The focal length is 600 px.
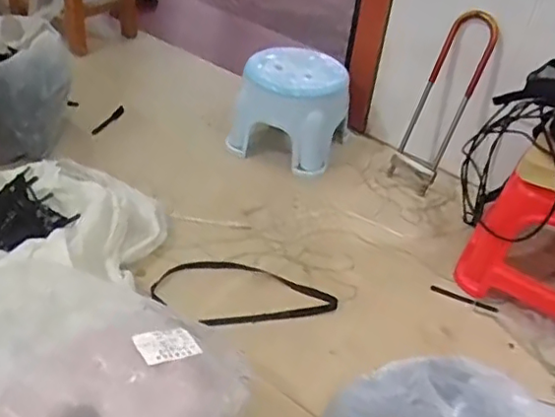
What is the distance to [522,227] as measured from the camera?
1061 millimetres

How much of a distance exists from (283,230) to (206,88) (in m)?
0.56

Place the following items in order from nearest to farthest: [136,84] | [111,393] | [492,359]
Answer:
1. [111,393]
2. [492,359]
3. [136,84]

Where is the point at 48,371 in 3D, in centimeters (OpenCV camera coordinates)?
(-25.9, 18.4, 68.7)

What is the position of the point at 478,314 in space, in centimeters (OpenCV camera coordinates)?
(37.1, 19.6, 110.7)

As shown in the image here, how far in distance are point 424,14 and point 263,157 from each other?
481 millimetres

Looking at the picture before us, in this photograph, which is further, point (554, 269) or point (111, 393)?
point (554, 269)

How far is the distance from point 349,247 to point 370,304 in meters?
0.16

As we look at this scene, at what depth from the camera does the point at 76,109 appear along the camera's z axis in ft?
5.16

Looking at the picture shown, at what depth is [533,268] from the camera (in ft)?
4.24

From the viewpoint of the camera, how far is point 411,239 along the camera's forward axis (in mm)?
1252

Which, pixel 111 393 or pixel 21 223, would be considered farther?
pixel 21 223

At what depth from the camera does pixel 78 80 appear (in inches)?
61.61

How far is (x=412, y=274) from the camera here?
116.7cm

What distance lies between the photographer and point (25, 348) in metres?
0.73

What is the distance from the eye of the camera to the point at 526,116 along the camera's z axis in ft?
3.63

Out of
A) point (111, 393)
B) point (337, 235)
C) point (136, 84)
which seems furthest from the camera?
point (136, 84)

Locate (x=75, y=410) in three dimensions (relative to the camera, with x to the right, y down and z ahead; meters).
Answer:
(-0.216, 0.216, 0.648)

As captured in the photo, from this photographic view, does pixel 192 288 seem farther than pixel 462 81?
No

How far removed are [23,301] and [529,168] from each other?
0.82 metres

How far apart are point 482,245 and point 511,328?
0.514 ft

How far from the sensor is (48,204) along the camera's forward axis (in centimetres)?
111.5

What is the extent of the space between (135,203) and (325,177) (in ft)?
1.47
